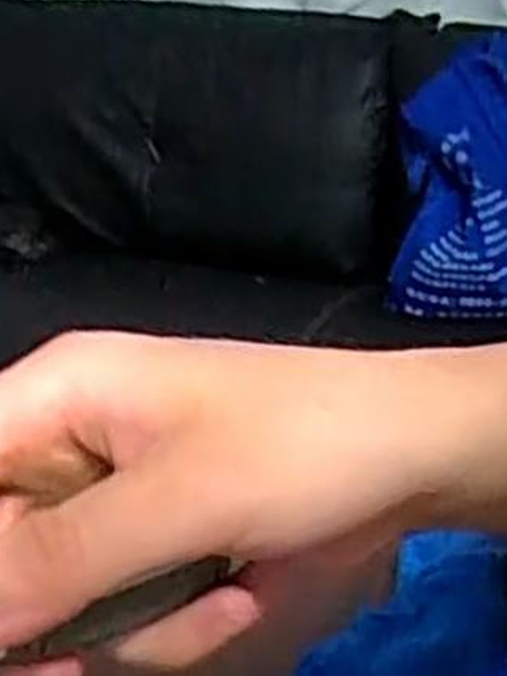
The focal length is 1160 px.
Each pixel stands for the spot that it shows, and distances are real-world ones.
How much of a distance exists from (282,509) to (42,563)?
0.05 m

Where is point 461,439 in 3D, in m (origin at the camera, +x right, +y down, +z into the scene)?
(0.046, 0.022, 0.251)

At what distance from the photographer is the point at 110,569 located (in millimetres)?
217

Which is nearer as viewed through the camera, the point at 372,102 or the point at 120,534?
the point at 120,534

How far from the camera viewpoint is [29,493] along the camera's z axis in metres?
0.25

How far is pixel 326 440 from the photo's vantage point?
0.769ft

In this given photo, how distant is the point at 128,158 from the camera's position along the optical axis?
2.12m

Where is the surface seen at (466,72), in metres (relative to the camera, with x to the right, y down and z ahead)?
(0.307, -0.380, 1.685)

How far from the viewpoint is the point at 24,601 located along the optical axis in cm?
21.4

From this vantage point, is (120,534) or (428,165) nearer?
(120,534)

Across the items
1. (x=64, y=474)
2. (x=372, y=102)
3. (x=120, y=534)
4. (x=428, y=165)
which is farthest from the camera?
(x=372, y=102)

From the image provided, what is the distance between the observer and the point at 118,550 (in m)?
0.22

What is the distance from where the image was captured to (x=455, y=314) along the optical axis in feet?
5.29

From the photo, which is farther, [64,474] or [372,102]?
[372,102]

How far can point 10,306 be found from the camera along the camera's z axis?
6.800 feet

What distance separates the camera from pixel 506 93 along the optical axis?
5.621 feet

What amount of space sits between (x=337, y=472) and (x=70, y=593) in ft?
0.19

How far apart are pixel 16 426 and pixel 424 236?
4.843 feet

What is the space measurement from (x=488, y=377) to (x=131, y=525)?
10.0cm

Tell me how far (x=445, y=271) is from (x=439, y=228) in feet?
0.24

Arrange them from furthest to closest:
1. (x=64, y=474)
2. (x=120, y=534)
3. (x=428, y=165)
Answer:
(x=428, y=165)
(x=64, y=474)
(x=120, y=534)

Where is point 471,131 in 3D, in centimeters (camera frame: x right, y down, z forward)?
(31.0, -29.2, 165.4)

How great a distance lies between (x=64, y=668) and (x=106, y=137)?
1.89m
